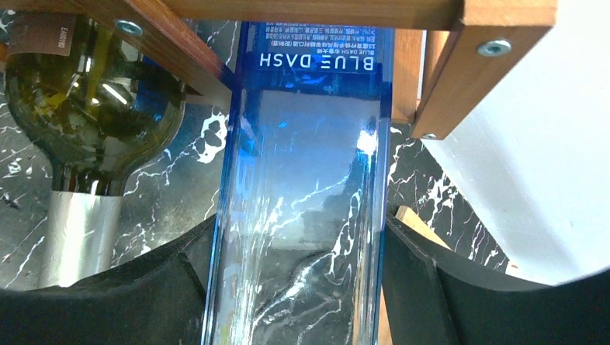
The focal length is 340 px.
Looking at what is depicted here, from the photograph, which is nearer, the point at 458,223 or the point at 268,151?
the point at 268,151

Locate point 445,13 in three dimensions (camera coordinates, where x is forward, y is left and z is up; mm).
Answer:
(88, -37, 42)

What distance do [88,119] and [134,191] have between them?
0.363ft

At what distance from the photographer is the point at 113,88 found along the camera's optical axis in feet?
0.477

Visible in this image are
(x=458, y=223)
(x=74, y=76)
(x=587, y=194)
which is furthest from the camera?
(x=458, y=223)

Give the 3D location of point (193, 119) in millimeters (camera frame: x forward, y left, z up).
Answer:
(268, 88, 42)

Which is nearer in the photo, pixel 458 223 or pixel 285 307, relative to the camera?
pixel 285 307

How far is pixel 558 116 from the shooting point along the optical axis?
323mm

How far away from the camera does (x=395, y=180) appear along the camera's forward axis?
409mm

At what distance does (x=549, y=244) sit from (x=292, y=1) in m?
0.587

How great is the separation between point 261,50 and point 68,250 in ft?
0.395

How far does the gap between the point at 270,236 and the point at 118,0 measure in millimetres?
83

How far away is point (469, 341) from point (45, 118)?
16.6 cm

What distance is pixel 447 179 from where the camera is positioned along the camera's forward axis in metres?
0.475

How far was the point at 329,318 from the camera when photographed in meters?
0.115

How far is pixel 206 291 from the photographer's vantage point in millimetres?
114

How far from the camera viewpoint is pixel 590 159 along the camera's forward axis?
1.134 feet

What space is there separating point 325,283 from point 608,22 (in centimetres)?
28.1

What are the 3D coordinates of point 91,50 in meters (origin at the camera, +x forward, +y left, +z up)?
(0.136, 0.087, 0.049)

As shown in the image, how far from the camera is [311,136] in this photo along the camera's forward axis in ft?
0.416

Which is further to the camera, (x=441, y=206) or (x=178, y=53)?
(x=441, y=206)

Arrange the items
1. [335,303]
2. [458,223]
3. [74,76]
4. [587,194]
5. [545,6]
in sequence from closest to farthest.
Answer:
[545,6] → [335,303] → [74,76] → [587,194] → [458,223]

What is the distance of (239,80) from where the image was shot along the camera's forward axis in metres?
0.132
